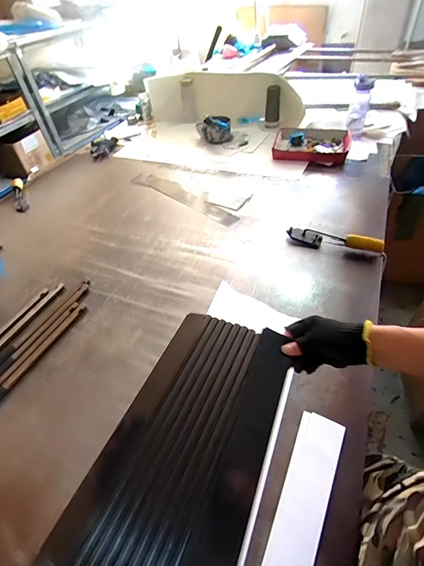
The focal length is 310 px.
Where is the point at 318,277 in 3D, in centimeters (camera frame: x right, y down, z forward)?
(30.0, -1.7, 86.4)

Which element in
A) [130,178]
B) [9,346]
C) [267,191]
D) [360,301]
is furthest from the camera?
[130,178]

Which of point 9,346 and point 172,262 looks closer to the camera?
point 9,346

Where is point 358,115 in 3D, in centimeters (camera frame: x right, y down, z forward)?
(70.9, -80.8, 147.8)

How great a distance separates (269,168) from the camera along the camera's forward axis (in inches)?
51.31

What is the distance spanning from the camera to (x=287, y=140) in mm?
1458

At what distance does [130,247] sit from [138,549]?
0.76 metres

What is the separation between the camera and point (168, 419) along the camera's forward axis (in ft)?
2.11

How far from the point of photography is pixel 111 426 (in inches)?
24.52

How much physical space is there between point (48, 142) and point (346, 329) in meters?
2.43

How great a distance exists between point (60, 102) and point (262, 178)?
1.96 meters

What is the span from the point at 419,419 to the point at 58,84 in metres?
3.04

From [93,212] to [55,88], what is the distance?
1.74m

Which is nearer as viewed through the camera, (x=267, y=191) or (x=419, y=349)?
(x=419, y=349)

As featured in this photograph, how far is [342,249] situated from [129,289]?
0.64 meters

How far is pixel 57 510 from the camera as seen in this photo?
21.12 inches

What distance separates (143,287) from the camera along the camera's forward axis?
87.5 centimetres

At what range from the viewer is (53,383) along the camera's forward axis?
2.252 ft

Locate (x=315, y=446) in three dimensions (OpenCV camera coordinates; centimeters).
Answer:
(19.5, 30.6, 57.4)

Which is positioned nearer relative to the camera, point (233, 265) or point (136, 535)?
point (136, 535)

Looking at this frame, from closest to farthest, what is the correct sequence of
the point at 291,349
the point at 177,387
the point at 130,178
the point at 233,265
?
the point at 291,349, the point at 177,387, the point at 233,265, the point at 130,178

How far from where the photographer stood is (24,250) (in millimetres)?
1018

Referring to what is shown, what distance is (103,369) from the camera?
0.70 m
